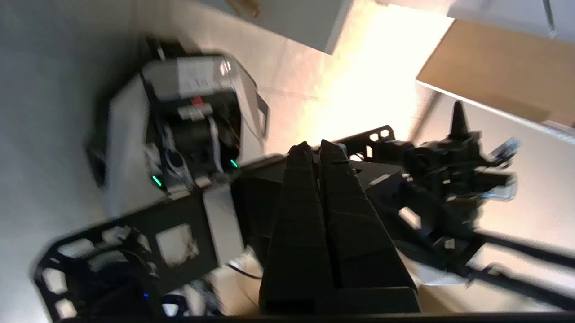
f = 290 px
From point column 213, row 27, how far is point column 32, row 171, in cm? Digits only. 72.7
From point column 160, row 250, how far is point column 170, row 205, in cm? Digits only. 7.1
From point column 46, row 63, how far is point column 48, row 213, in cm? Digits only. 52.1
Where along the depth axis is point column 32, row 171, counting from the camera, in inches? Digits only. 35.5
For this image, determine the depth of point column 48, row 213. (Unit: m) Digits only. 1.002
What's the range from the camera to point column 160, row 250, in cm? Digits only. 45.4
